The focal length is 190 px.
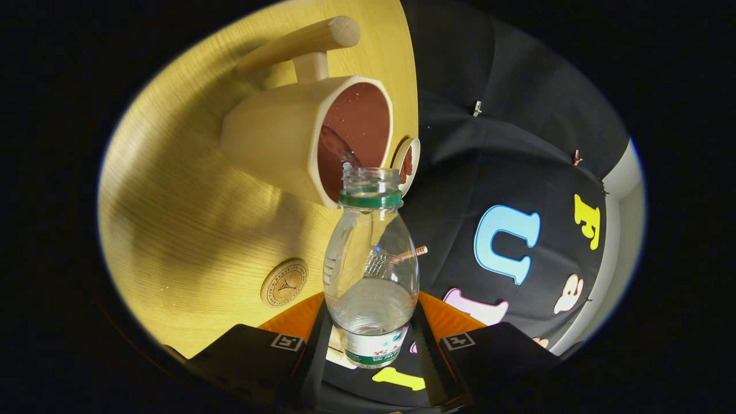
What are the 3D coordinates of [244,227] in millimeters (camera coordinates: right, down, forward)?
(-142, 17, 174)

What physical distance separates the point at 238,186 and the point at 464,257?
0.652 metres

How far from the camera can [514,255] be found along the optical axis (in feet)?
1.777

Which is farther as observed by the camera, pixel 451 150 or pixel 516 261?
pixel 451 150

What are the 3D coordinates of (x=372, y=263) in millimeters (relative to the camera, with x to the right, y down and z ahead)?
(0, 28, 92)

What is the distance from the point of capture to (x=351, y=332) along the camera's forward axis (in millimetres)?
98

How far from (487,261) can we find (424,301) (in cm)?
58.7

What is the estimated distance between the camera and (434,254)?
23.73 inches

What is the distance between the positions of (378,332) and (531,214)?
0.816m

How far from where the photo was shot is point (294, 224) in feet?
0.839

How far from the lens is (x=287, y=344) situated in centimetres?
6.0

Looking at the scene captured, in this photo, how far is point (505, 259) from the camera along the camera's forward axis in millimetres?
546

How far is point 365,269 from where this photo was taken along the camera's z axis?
92 mm

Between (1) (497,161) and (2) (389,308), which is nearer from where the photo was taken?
(2) (389,308)

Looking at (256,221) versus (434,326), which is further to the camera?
(256,221)

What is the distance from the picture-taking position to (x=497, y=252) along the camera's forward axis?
22.09 inches

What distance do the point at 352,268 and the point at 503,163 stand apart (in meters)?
0.918
